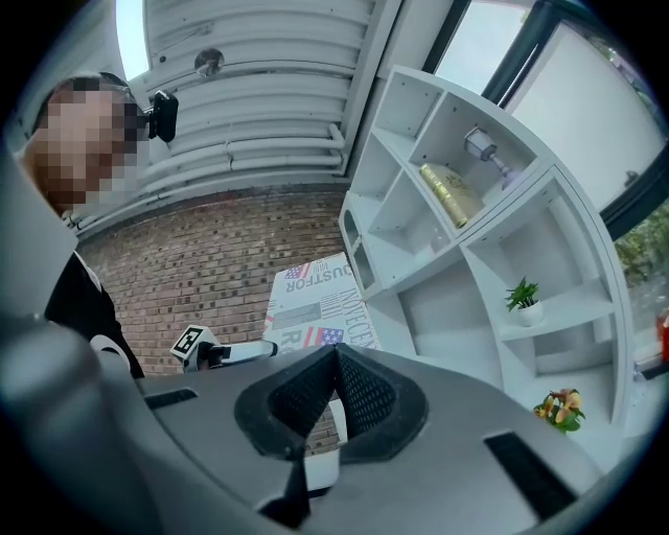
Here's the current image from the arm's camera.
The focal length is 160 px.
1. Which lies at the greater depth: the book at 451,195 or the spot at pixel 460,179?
The more distant is the spot at pixel 460,179.
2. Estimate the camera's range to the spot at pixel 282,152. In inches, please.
Roughly 46.8in from the viewpoint.
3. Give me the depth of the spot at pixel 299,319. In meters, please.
The depth is 0.238m.
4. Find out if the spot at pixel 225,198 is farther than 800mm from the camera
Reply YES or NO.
YES
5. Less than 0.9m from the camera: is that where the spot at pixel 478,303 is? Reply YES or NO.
YES
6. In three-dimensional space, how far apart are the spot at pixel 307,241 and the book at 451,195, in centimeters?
Roughly 101.7cm in a straight line.
